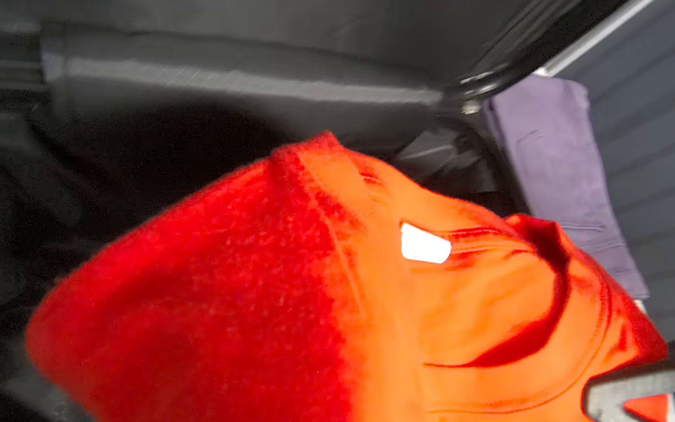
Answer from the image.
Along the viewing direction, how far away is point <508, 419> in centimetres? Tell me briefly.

Maybe 15.6 centimeters.

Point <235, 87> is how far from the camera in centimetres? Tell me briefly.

The camera is 19.2 centimeters from point <235, 87>.

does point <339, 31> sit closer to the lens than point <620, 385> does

nope

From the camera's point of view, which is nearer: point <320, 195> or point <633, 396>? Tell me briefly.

Point <320, 195> is the nearer one.

